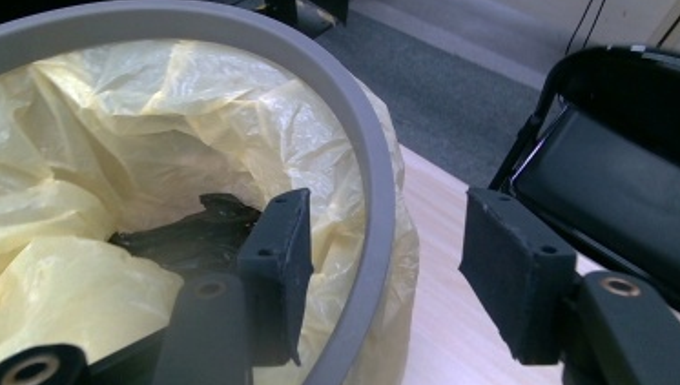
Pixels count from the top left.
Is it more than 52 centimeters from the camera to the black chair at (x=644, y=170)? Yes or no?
Yes.
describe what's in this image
A robot gripper with two black fingers is over the rim of a grey-rimmed bin with a pale yellow liner and something dark inside, standing on a light wood-look surface with a black chair off to the right.
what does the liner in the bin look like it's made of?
thin translucent plastic
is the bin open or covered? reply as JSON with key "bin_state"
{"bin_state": "open"}
